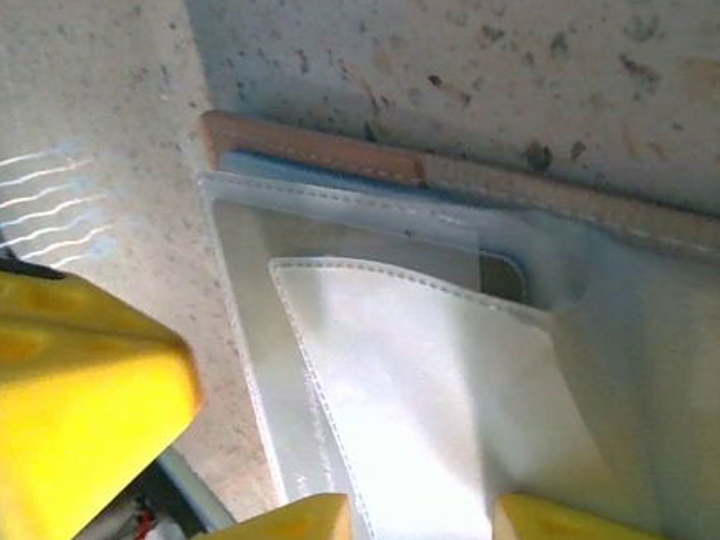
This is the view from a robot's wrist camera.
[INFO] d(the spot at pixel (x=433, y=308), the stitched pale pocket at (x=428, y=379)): 12 millimeters.
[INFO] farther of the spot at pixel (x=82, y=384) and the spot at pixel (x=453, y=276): The spot at pixel (x=82, y=384).
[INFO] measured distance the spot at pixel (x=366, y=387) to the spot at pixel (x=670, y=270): 53 millimeters.
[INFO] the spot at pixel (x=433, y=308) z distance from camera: 82 millimeters.
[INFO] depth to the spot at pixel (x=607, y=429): 71 millimeters.
